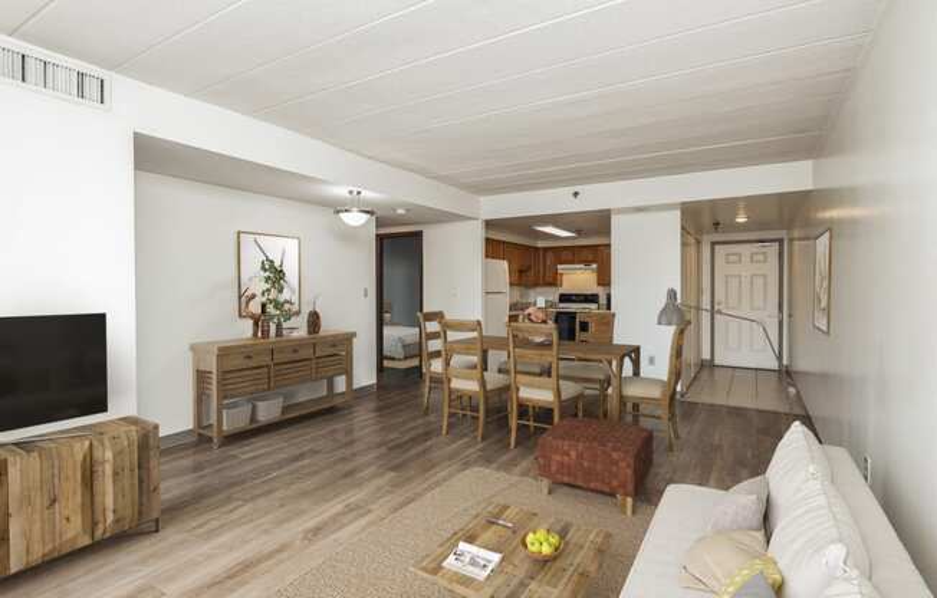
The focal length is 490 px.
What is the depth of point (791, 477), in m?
1.660
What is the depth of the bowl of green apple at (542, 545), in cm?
178.4
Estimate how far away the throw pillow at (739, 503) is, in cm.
160.8
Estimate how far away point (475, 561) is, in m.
1.747
